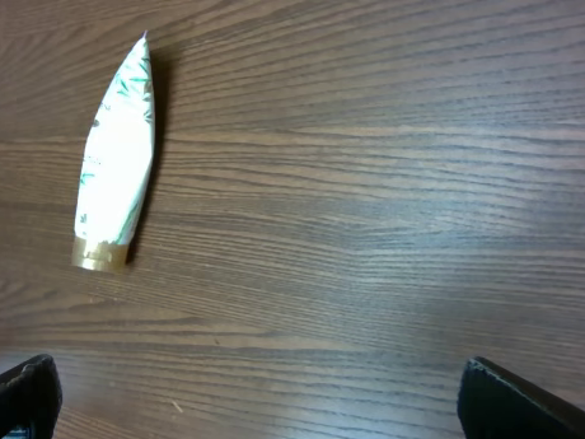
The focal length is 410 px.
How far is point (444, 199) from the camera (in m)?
0.283
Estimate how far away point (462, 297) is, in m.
0.277
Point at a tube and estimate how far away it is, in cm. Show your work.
Location: (117, 158)
Edges: (101, 269), (134, 44)
Apparent span = sqrt((134 - 101)^2 + (269 - 44)^2) = 227 px
Physical span ≈ 20.1 cm
Depth = focal length * physical span / apparent span = 410 * 20.1 / 227 = 36.3 cm
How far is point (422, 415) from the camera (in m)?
0.285
